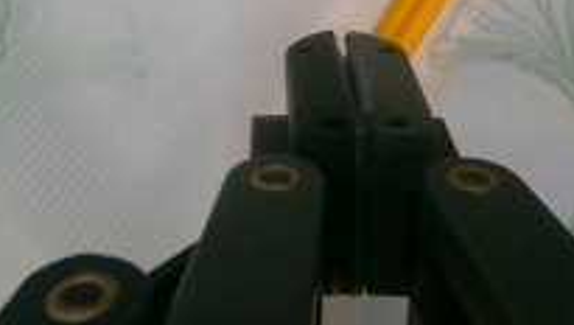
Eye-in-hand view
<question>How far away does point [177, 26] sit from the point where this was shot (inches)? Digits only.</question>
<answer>4.7</answer>
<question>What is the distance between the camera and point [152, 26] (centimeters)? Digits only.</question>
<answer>12.0</answer>
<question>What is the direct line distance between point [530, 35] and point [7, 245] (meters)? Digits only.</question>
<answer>0.109</answer>
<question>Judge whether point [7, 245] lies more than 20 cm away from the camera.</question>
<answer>No.</answer>
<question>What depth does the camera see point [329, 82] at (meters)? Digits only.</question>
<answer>0.089</answer>
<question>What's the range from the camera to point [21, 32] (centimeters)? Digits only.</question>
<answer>11.9</answer>
